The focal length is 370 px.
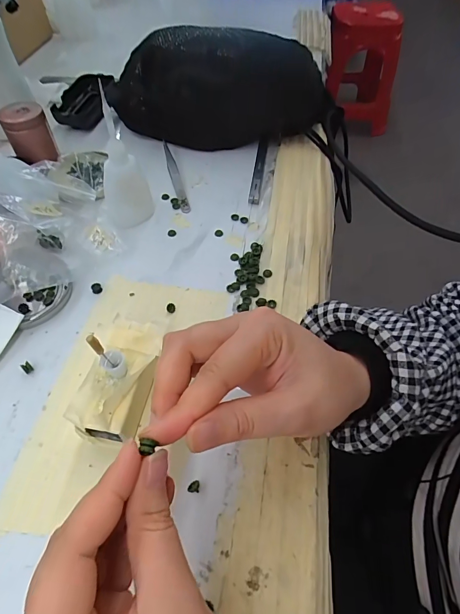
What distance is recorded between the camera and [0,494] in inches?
9.07

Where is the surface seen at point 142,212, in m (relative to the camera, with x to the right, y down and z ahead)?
(-0.089, -0.096, 0.373)

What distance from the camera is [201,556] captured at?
0.21m

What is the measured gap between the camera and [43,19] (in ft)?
2.07

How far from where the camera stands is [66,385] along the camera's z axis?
27.2 centimetres

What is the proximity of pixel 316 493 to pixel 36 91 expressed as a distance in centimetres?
61.0

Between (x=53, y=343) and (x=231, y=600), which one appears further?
(x=53, y=343)

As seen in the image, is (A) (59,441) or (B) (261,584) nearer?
(B) (261,584)

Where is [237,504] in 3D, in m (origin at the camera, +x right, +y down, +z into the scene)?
(0.005, 0.122, 0.227)

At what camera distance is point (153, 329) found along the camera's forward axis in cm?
26.3

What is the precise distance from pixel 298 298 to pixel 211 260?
90mm

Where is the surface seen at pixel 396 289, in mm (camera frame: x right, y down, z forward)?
(609, -63, 1343)

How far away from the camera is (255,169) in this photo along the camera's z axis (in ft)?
1.37

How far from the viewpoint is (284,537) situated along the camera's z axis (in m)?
0.22

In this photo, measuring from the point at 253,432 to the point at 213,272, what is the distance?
19.0 centimetres

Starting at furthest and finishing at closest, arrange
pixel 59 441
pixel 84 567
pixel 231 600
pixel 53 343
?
pixel 53 343 → pixel 59 441 → pixel 231 600 → pixel 84 567

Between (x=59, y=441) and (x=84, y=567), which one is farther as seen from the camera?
(x=59, y=441)

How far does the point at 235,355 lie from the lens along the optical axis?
0.18 meters

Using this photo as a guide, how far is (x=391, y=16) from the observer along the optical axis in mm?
1621

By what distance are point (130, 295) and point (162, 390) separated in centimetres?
16.0

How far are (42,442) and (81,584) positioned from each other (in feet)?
0.49

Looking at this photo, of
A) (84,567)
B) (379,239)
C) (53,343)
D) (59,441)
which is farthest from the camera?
(379,239)
